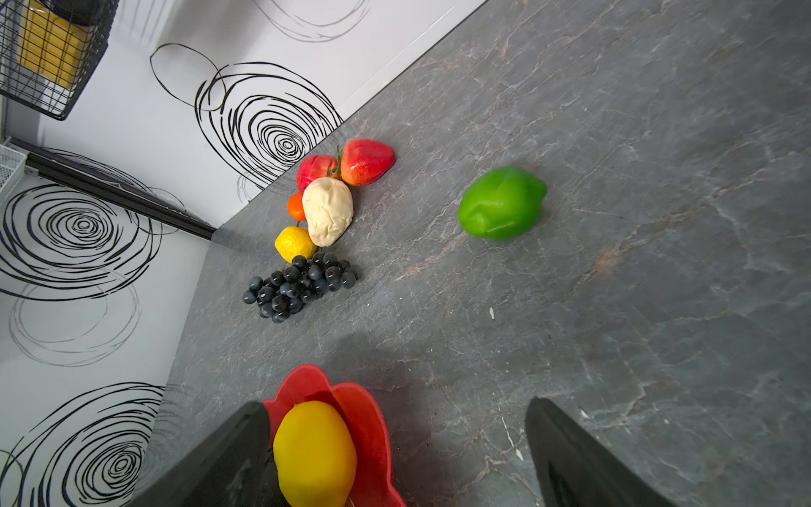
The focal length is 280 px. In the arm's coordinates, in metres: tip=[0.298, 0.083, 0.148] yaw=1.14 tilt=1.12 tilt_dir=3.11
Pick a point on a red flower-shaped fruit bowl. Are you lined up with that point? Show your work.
Red flower-shaped fruit bowl: at (305, 386)
Spot straight below the gripper: (529, 421)
Error right in the picture: about -0.192 m
Error up in the picture: about 0.027 m
Picture right, in the arm's axes = (cos(yaw), sin(yaw)) = (cos(1.14), sin(1.14)) = (0.418, 0.909)
Picture up, in the arm's axes = (-sin(yaw), cos(yaw)) = (-0.909, 0.418)
Move = error right * picture right + error up * picture up = -0.192 * (0.418, 0.909) + 0.027 * (-0.909, 0.418) = (-0.105, -0.163) m
New position = tip + move = (0.298, 0.083) + (-0.105, -0.163) = (0.193, -0.080) m
Length of the move = sqrt((-0.105)^2 + (-0.163)^2) = 0.194 m
Lined up (within 0.02 m)? 0.194 >= 0.02, so no
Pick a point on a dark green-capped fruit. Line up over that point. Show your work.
Dark green-capped fruit: at (499, 208)
Spot straight below the gripper: (529, 421)
Error right in the picture: about 0.020 m (measured parallel to the ground, though from here the point appears left of the landing spot)
Error up in the picture: about 0.129 m
Picture right, in the arm's axes = (cos(yaw), sin(yaw)) = (cos(1.14), sin(1.14)) = (0.418, 0.909)
Picture up, in the arm's axes = (-sin(yaw), cos(yaw)) = (-0.909, 0.418)
Move = error right * picture right + error up * picture up = 0.020 * (0.418, 0.909) + 0.129 * (-0.909, 0.418) = (-0.109, 0.072) m
New position = tip + move = (0.298, 0.083) + (-0.109, 0.072) = (0.189, 0.155) m
Length of the move = sqrt((-0.109)^2 + 0.072^2) = 0.131 m
Lined up before moving (within 0.02 m)? 0.131 >= 0.02, so no
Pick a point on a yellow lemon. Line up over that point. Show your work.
Yellow lemon: at (314, 448)
Spot straight below the gripper: (529, 421)
Error right in the picture: about -0.153 m
Error up in the picture: about -0.019 m
Picture right, in the arm's axes = (cos(yaw), sin(yaw)) = (cos(1.14), sin(1.14)) = (0.418, 0.909)
Picture up, in the arm's axes = (-sin(yaw), cos(yaw)) = (-0.909, 0.418)
Move = error right * picture right + error up * picture up = -0.153 * (0.418, 0.909) + (-0.019) * (-0.909, 0.418) = (-0.047, -0.147) m
New position = tip + move = (0.298, 0.083) + (-0.047, -0.147) = (0.251, -0.064) m
Length of the move = sqrt((-0.047)^2 + (-0.147)^2) = 0.154 m
Lined up before moving (within 0.02 m)? 0.154 >= 0.02, so no
